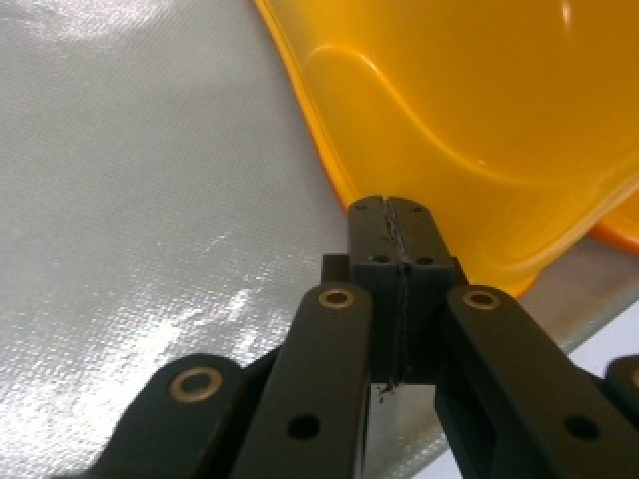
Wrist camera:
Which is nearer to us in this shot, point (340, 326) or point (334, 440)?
That's point (334, 440).
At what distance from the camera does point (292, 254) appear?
That's 8.4 inches.
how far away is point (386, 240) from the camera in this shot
I'd estimate 3.9 inches.
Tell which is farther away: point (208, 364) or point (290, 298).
Point (290, 298), it's more distant.
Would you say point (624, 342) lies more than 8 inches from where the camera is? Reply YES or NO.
YES
